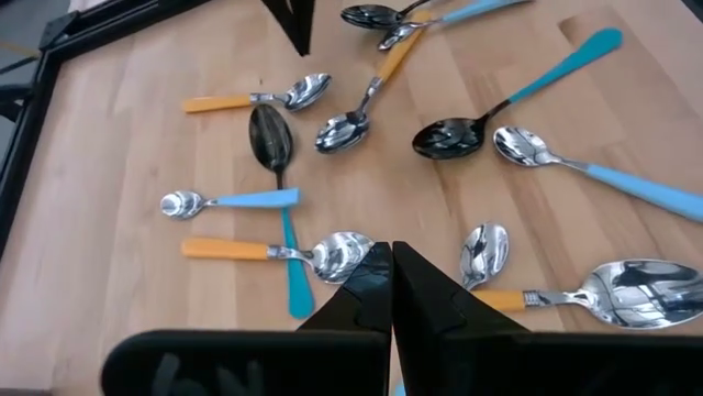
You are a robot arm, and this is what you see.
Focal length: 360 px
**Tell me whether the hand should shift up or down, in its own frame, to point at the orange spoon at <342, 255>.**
down

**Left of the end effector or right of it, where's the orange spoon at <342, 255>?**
left

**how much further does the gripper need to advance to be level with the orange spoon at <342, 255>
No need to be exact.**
~137 millimeters

